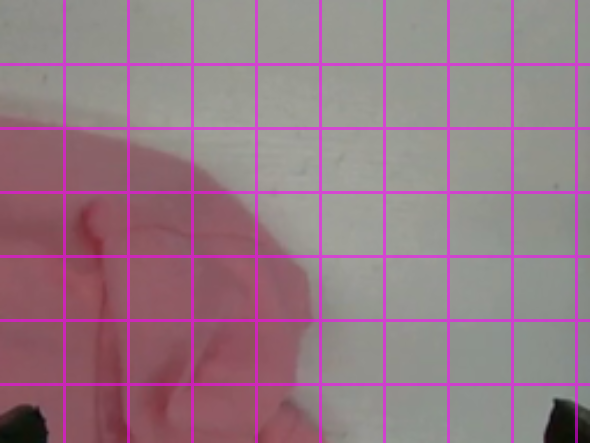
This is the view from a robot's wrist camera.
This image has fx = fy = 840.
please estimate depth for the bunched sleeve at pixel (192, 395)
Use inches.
11 in
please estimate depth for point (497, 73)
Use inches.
13 in
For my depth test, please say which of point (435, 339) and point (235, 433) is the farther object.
point (435, 339)
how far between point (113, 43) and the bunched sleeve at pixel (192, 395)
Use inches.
5 in
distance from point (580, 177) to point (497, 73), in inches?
2 in
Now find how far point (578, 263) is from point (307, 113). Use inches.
5 in
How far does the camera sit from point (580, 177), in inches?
13 in
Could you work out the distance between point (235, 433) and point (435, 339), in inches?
4 in
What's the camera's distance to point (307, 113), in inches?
13 in
